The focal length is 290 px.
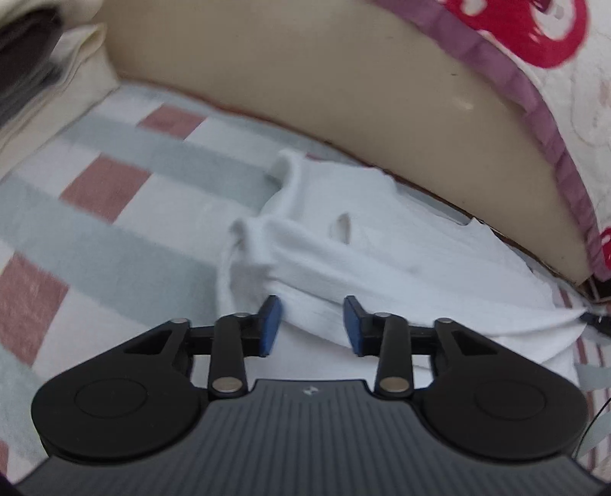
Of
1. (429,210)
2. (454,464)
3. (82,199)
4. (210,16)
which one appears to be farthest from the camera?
(429,210)

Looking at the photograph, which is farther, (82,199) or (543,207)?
(543,207)

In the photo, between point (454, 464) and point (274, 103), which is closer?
point (454, 464)

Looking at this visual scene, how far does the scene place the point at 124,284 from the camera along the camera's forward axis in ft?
0.580

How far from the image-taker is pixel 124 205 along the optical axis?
216 millimetres

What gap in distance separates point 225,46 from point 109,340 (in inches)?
14.59

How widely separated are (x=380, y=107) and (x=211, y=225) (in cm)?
26.5

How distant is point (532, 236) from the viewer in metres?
0.415

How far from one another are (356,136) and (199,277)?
0.288m

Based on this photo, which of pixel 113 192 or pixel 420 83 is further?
pixel 420 83

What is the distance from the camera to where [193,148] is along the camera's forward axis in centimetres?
30.1

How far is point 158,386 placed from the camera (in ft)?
0.184

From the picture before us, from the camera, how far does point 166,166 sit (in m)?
0.266

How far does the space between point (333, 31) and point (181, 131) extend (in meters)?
0.231

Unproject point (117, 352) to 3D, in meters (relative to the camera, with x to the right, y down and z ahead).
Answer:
(-0.056, 0.031, 0.065)

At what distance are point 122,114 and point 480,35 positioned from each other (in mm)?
466

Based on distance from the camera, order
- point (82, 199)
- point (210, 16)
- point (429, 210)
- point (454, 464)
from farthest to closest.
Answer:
point (429, 210) > point (210, 16) > point (82, 199) > point (454, 464)

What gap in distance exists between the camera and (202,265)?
0.707 ft

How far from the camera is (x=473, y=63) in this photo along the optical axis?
264mm

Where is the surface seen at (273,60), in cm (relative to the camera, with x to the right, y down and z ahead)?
(-4.9, -24.7, 31.7)

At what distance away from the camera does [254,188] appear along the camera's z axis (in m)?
0.298

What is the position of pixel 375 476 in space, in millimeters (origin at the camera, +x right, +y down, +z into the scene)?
(11, 40, 36)

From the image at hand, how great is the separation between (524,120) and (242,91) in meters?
0.406
